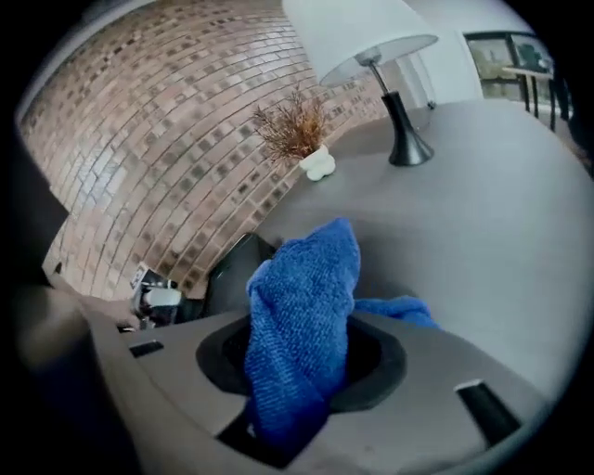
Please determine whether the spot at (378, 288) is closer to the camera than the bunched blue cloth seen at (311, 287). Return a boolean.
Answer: false
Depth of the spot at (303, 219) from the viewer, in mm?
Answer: 330 mm, roughly.
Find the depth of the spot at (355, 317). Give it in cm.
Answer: 7.8 cm or so.
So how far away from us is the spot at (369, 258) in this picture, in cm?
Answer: That's 16.3 cm.
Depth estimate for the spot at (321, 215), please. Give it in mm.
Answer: 291 mm, roughly.
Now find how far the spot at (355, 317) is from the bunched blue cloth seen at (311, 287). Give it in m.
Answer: It's about 0.036 m.
